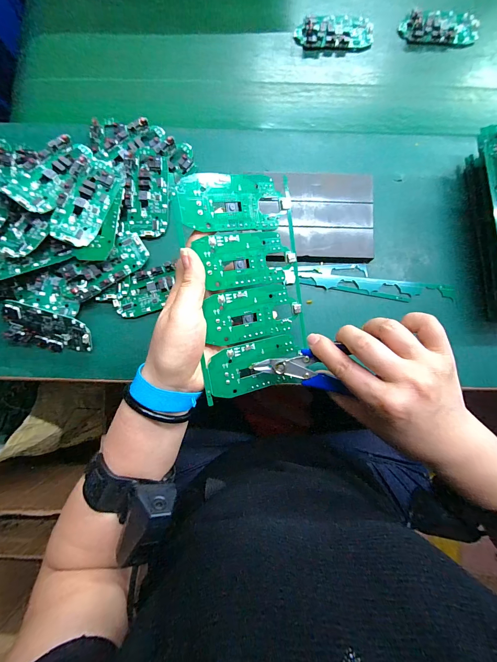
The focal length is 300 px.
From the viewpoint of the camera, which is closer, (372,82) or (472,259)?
(472,259)

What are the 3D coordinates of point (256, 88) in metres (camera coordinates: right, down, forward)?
(0.010, -0.306, 0.373)

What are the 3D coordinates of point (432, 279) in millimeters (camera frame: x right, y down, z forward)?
(210, -59, 338)

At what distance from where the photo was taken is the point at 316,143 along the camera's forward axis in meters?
0.349

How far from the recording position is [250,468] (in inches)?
15.43

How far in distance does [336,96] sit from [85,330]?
1.336ft

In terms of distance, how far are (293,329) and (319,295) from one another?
2.75 inches

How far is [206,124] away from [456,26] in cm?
34.1

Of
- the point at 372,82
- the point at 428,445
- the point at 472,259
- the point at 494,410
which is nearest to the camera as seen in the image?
the point at 428,445

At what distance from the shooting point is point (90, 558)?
24.6 centimetres

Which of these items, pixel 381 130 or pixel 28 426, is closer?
pixel 381 130

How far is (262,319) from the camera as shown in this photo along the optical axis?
10.78 inches

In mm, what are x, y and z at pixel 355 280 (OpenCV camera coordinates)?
(121, -58, 335)

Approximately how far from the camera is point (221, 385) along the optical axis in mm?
261

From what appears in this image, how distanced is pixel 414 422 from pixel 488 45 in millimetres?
497

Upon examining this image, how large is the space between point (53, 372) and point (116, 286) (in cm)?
11.5

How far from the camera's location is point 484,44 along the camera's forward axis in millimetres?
376

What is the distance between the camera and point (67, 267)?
12.29 inches

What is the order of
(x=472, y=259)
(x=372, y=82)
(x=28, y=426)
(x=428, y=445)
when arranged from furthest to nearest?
(x=28, y=426) → (x=372, y=82) → (x=472, y=259) → (x=428, y=445)

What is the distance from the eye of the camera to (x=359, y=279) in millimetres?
336

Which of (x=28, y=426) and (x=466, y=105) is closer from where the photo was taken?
(x=466, y=105)

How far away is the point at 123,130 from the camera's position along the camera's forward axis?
33.6 cm

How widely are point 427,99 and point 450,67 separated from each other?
0.187ft
